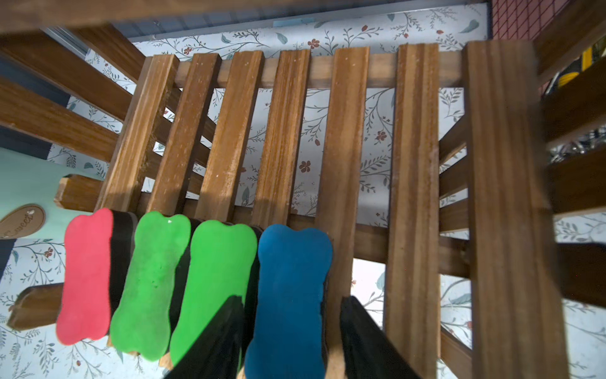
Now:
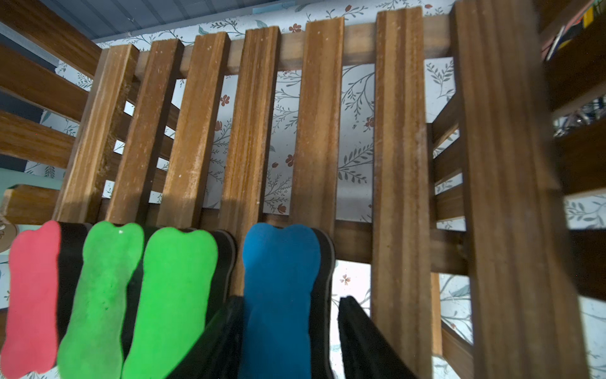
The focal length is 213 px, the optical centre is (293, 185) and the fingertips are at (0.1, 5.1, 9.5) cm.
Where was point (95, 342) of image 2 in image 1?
[145, 315]
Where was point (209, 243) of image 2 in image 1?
[250, 235]
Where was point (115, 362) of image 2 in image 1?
[164, 333]
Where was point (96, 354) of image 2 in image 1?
[146, 325]
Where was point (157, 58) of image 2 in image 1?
[198, 69]
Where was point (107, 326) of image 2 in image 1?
[157, 302]
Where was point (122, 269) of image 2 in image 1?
[170, 254]
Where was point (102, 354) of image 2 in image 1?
[151, 326]
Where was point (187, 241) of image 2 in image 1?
[231, 233]
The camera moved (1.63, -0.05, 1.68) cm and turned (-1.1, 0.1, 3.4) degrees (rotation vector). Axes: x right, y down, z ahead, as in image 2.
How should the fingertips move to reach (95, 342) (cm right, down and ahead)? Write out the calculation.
Same point in image 1: (145, 315)
Lens distortion: small
Without the rotation = (145, 315) rotated by (1.1, -0.1, -3.4) degrees = (154, 318)
Parallax in x = 154 - 95 = 59 px
Pixels from centre = 154 - 293 = -139 px
Depth = (focal length * move right - pixels from centre * move ahead) / parallax = (213 * 1.63 - (-139) * 1.68) / 59 = (347.19 - (-233.52)) / 59 = 580.71 / 59 = 9.8 cm
Right of the camera ≈ -9.2 cm
Down from the camera ≈ 6.8 cm
Offset = (right, down, depth) - fingertips = (-9.2, 6.8, 9.8) - (0.1, 5.1, 9.5) = (-9.3, 1.7, 0.3) cm
Between the fingers? no
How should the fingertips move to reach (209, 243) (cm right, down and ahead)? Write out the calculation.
Same point in image 1: (250, 235)
Lens distortion: small
Without the rotation = (250, 235) rotated by (1.1, -0.1, -3.4) degrees = (253, 233)
Parallax in x = 253 - 209 = 44 px
Pixels from centre = 253 - 293 = -40 px
Depth = (focal length * move right - pixels from centre * move ahead) / parallax = (213 * 1.63 - (-40) * 1.68) / 44 = (347.19 - (-67.2)) / 44 = 414.39 / 44 = 9.4 cm
Right of the camera ≈ -3.7 cm
Down from the camera ≈ 2.4 cm
Offset = (right, down, depth) - fingertips = (-3.7, 2.4, 9.4) - (0.1, 5.1, 9.5) = (-3.8, -2.7, -0.1) cm
Between the fingers? no
